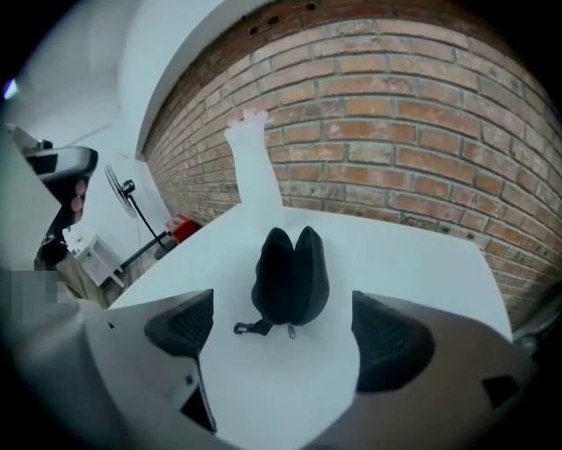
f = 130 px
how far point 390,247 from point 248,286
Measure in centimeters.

28.9 centimeters.

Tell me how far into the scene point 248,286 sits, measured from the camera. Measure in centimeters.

21.3 centimeters.

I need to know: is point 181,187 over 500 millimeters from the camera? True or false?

True.

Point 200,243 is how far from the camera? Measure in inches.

13.3 inches.

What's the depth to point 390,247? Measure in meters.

0.226 meters.

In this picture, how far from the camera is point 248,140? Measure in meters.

0.211 meters.

